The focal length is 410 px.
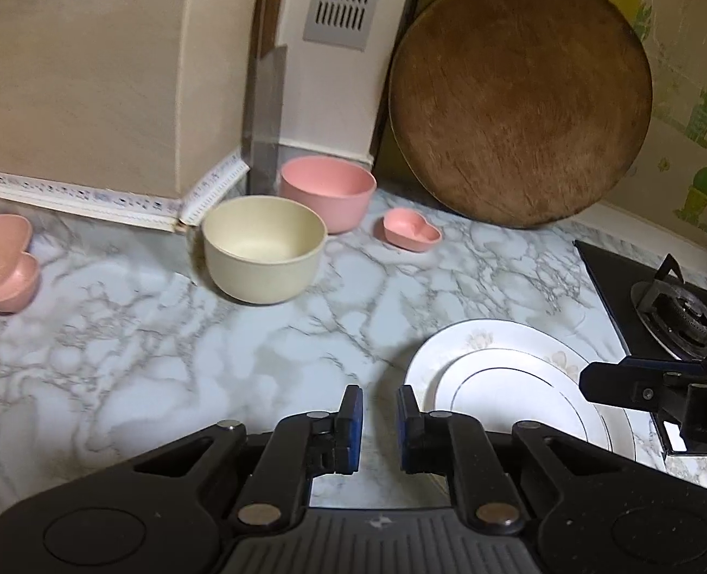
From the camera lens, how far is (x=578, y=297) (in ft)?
1.551

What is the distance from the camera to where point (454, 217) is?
0.569 m

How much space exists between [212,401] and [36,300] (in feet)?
0.704

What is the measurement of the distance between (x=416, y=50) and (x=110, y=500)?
1.607ft

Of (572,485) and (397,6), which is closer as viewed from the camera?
(572,485)

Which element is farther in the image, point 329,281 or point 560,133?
point 560,133

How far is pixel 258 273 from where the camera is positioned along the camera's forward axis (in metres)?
0.320

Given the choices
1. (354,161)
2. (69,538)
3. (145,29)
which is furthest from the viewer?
(354,161)

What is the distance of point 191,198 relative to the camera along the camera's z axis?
350 mm

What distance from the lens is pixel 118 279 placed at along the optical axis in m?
0.343

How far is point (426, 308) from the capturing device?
1.293 ft

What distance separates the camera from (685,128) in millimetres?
513

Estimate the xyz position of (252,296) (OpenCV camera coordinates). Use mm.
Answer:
(-87, 8, 340)

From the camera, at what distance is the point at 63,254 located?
0.353 metres

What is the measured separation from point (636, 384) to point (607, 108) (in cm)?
45.7

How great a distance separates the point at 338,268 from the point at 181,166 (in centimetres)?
18.8

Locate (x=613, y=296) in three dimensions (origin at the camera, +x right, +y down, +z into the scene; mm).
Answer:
(362, 11, 485)
